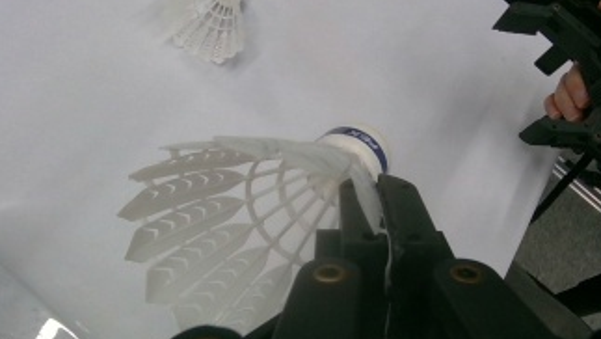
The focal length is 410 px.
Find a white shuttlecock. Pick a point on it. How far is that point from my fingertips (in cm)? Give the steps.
Where the fingertips would meet: at (369, 211), depth ≈ 11.4 cm
White shuttlecock: at (201, 12), depth ≈ 34.4 cm
Forward = object depth − fingertip depth = 34.4 − 11.4 = 23.0 cm
Right of the fingertips ≈ -12.4 cm
Down from the fingertips ≈ -15.5 cm
Distance = √(forward² + right² + down²) = √(23.0² + (-12.4)² + (-15.5)²) = 30.4 cm
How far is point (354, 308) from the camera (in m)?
0.063
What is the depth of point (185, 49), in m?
0.327
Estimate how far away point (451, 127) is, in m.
0.395
